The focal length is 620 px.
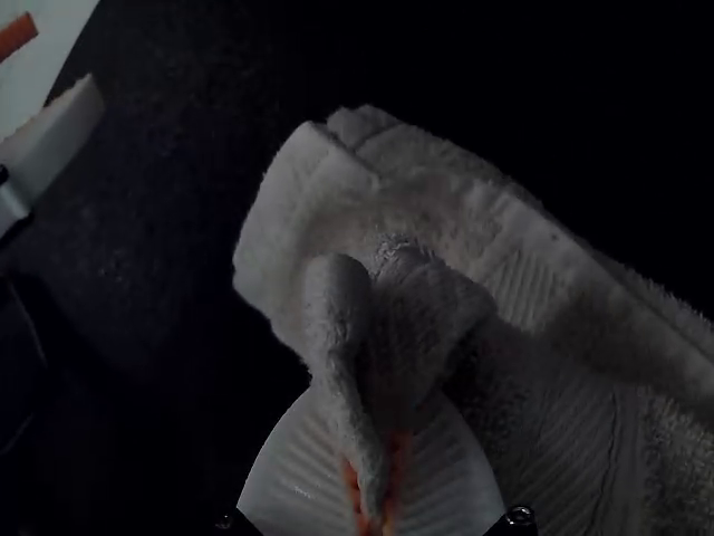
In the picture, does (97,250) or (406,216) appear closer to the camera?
(406,216)

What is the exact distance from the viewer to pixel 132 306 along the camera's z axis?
278mm

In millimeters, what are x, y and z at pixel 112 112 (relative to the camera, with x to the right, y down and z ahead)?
(-146, -96, 316)

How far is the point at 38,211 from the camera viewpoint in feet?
1.167

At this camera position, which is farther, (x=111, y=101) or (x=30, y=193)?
(x=111, y=101)

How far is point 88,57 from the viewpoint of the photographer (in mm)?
350

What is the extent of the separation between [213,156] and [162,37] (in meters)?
0.102

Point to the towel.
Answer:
[434,212]

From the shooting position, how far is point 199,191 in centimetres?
26.0

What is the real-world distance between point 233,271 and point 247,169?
0.042 metres

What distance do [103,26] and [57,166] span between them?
25.6 centimetres

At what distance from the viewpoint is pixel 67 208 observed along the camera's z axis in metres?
0.331

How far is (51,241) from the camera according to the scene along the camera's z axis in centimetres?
33.7

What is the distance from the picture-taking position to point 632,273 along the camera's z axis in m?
0.156

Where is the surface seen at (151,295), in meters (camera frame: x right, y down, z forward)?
(-0.099, 0.007, 0.270)

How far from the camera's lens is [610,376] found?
14.5 centimetres

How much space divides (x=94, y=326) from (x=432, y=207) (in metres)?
0.206
